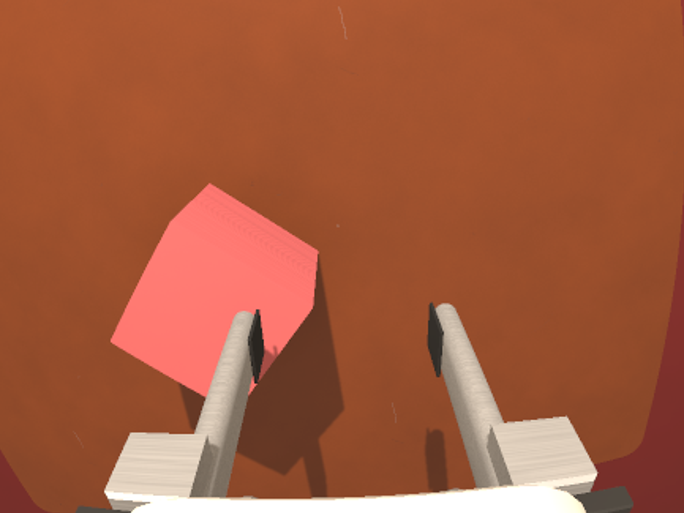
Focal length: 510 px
From where this photo was taken, how far away is point (x=501, y=229)? Use inches. About 9.2in.
Compute the depth of the cube seen at (x=214, y=284) in camera coordinates. Use inches. Estimated at 7.0in.
point (x=427, y=84) further than 20in from cam
Return a boolean. False
What's the straight distance from the cube seen at (x=214, y=284) over to point (x=255, y=33)? Use inches. Roughly 4.3in.
